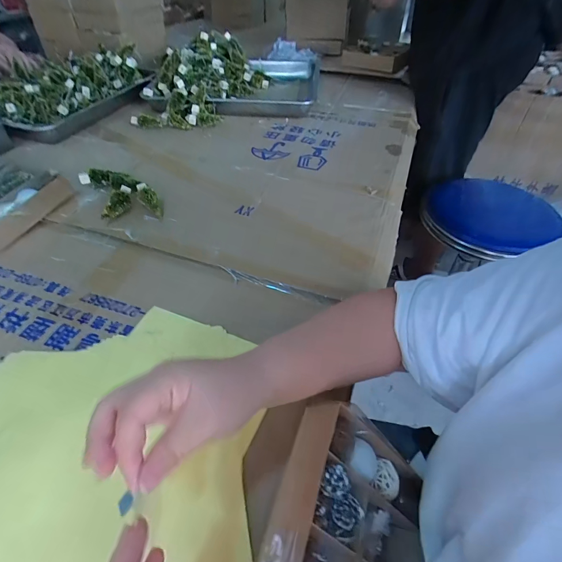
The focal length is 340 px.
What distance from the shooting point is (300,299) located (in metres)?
0.452

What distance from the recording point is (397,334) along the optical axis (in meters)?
0.338

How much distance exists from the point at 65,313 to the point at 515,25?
3.177 feet

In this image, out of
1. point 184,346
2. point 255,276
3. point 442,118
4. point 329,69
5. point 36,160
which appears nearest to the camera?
point 184,346

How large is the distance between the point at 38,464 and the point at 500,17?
100.3 centimetres

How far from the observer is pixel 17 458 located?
0.307 m

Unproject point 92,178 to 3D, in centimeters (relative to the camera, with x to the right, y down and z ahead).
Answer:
(-34.4, -18.6, 62.0)

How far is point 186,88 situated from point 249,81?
0.250m

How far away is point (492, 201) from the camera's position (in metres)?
0.840

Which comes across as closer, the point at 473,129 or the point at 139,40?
the point at 473,129

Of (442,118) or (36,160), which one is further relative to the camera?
(442,118)

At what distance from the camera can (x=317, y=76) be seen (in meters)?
1.021

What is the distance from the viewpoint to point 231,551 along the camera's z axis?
0.264 m

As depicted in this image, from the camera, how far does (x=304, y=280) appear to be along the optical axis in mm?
463

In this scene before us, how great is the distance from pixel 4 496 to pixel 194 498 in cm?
16.1

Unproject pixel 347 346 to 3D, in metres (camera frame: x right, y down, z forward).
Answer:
(0.063, 0.062, 0.322)

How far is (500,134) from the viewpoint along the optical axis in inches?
51.16

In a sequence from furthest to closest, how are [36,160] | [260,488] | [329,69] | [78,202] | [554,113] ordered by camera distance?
[554,113], [329,69], [36,160], [78,202], [260,488]

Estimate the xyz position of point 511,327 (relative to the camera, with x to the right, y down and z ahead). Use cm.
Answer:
(15.9, 3.2, 23.4)

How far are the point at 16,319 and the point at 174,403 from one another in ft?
1.082

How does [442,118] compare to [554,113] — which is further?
[554,113]

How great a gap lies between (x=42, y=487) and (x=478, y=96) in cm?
108.2

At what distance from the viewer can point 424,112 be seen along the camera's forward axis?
837 millimetres
